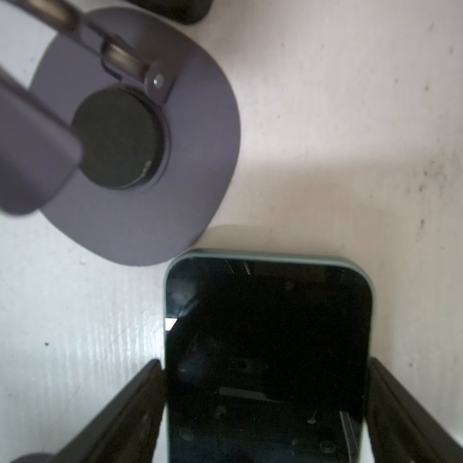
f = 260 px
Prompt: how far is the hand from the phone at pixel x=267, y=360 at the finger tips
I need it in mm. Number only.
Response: 5

